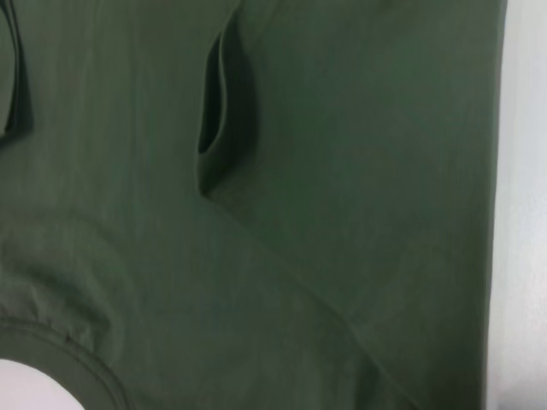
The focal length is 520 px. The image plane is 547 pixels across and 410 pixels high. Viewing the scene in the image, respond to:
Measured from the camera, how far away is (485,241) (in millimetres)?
193

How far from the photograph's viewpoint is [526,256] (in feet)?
0.61

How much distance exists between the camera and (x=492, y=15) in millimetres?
197

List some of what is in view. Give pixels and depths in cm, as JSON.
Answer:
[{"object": "ribbed collar", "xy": [61, 350], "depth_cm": 32.9}]

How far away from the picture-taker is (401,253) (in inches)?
8.26

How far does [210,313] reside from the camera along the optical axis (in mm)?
263

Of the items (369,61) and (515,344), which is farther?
(369,61)

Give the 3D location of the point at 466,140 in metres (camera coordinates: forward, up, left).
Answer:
(0.198, 0.025, -0.071)

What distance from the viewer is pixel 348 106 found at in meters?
0.23

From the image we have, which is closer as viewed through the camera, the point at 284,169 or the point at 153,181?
the point at 284,169

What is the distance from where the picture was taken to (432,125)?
8.08 inches

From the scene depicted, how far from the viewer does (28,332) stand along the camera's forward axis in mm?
349

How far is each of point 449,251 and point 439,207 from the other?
0.68 inches

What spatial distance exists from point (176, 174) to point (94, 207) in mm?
70

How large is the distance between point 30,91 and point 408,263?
29.5 cm

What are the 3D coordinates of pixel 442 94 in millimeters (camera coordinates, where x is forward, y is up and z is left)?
(204, 44, -64)

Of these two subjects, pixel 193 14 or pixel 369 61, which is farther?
pixel 193 14

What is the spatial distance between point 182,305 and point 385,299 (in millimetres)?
114
